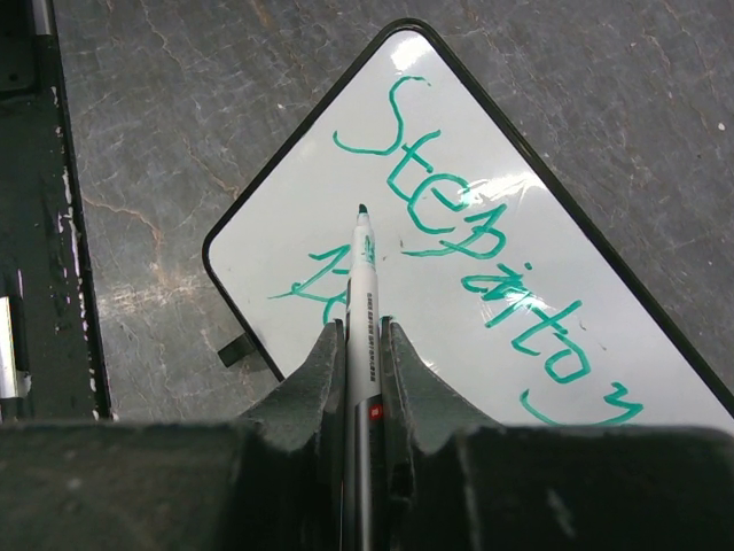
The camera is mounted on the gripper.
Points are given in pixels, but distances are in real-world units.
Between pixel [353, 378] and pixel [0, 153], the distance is three hundred seventy-nine millimetres.
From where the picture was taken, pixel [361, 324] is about one hundred forty millimetres away.
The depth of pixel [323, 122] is two hundred eighty millimetres.
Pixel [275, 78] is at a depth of four hundred ten millimetres.
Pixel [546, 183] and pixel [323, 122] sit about one hundred twenty-six millimetres from each other.
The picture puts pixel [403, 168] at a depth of two hundred sixty-four millimetres.
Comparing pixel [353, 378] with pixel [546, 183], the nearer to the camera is pixel [353, 378].
